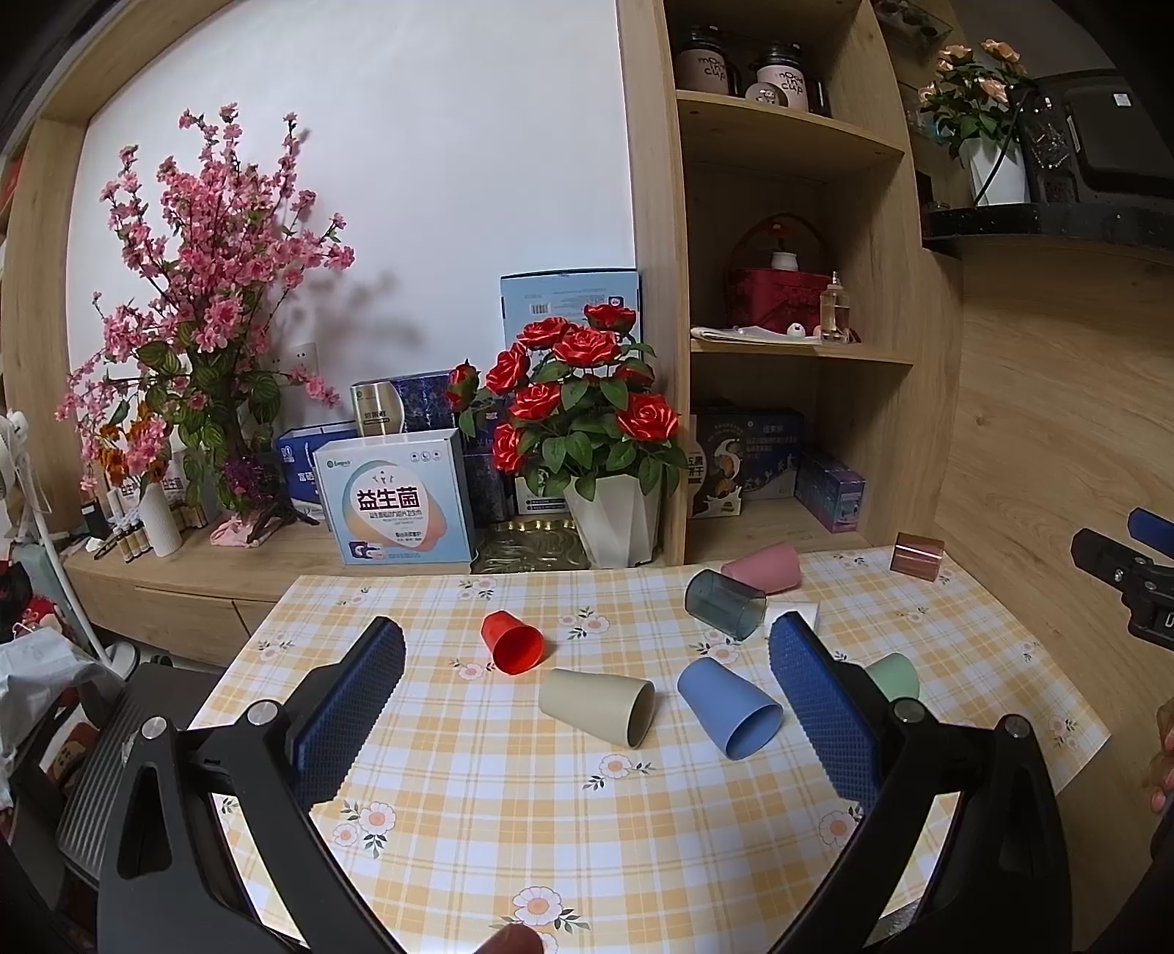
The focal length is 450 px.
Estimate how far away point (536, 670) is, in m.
0.52
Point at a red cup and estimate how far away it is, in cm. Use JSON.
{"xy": [515, 643], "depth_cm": 52.9}
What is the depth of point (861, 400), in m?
0.77
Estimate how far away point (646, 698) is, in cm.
43.0
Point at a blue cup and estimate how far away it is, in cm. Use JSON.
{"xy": [735, 713], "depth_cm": 36.0}
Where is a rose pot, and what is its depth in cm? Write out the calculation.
Location: (617, 525)
Opposite edges: (575, 521), (657, 521)
Apparent size = 657 - 575 = 82 px
Physical size ≈ 13.3 cm
Depth = focal length * physical size / apparent size = 450 * 13.3 / 82 = 73.0 cm
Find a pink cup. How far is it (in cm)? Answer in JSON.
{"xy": [772, 571], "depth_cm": 59.9}
